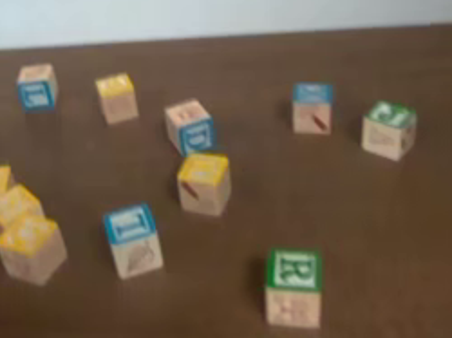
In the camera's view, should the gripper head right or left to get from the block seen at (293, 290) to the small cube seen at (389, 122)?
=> right
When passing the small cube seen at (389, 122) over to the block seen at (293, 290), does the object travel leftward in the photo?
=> yes
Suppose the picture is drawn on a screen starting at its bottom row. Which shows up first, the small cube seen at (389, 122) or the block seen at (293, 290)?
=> the block
